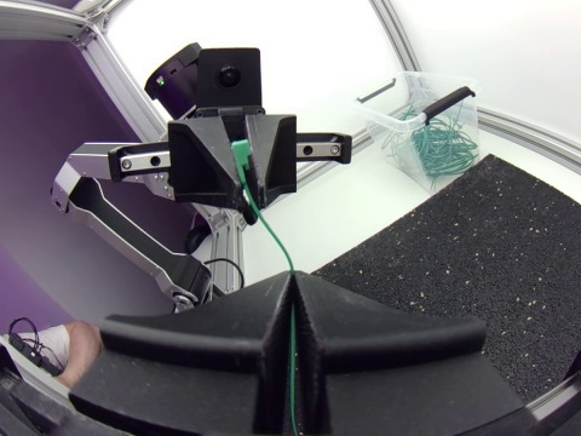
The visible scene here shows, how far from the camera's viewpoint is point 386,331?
42 mm

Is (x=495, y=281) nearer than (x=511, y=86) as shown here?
Yes

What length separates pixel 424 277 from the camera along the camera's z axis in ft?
1.177

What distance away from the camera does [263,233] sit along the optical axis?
0.722 meters

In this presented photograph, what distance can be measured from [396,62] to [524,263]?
679 mm

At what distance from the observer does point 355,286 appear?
16.58 inches

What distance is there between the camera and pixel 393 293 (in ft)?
1.218

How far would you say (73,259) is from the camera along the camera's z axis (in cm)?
109.2

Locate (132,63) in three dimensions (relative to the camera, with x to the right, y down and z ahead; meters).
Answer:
(-0.429, -0.408, 0.566)

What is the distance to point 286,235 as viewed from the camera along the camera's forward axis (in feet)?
2.154

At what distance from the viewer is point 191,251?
873mm

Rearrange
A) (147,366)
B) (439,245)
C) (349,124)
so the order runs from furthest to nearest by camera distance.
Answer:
1. (349,124)
2. (439,245)
3. (147,366)

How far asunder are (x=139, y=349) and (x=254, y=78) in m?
0.176

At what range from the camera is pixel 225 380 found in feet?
0.121

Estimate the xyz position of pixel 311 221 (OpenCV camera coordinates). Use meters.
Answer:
(0.049, 0.007, 0.643)

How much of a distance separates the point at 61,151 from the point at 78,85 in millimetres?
717

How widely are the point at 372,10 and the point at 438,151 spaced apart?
50.1 centimetres

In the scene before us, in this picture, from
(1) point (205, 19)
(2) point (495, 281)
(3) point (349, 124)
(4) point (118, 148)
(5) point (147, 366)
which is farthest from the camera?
(3) point (349, 124)

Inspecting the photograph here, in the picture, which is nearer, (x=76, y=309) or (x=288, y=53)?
(x=288, y=53)

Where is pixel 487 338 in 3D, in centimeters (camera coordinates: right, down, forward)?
(22.9, 14.6, 24.0)

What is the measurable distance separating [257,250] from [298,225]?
0.119 meters

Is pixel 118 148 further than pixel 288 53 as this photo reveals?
No

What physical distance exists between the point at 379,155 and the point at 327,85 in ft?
0.802
